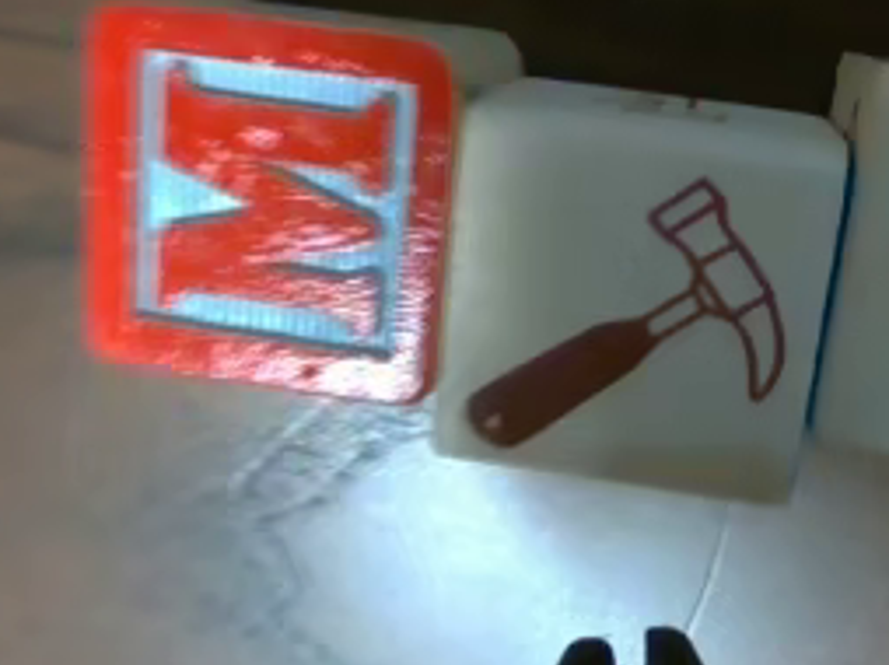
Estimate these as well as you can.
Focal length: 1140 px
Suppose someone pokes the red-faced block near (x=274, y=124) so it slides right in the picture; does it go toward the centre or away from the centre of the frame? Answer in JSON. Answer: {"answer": "toward the centre"}
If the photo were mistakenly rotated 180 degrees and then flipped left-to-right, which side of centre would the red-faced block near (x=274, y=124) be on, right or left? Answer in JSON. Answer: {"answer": "left"}
